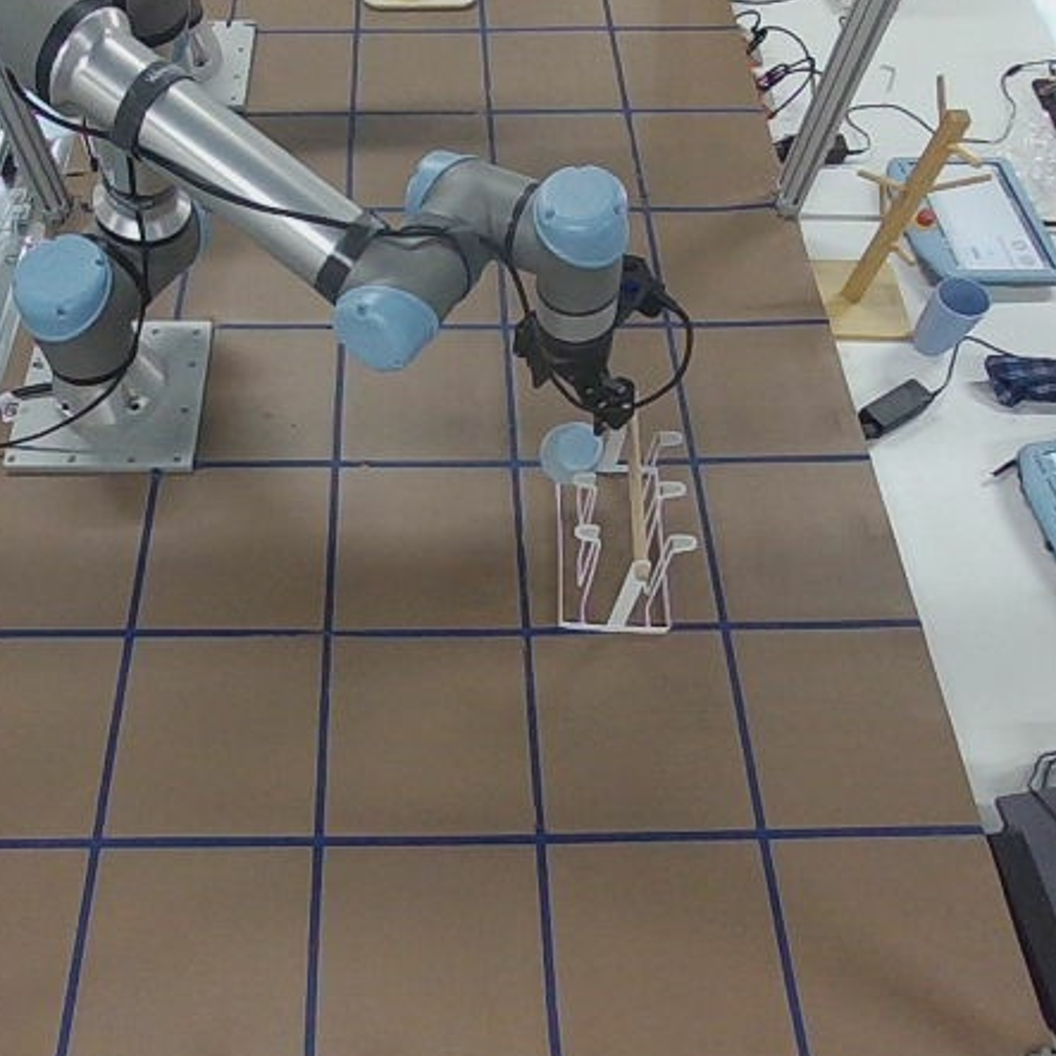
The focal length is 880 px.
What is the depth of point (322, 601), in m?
1.082
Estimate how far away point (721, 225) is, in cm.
139.6
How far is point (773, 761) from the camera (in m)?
0.979
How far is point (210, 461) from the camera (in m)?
1.184
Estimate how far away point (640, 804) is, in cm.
95.7
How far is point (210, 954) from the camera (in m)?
0.891
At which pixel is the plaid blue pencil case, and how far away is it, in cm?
(1042, 380), 129.2 cm
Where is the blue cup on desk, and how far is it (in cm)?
(957, 306), 129.8 cm
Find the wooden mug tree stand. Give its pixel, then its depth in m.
(873, 294), 1.399 m
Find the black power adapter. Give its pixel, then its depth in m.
(892, 408), 1.285 m
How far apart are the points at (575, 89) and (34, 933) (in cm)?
151.0
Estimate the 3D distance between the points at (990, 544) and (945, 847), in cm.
46.3
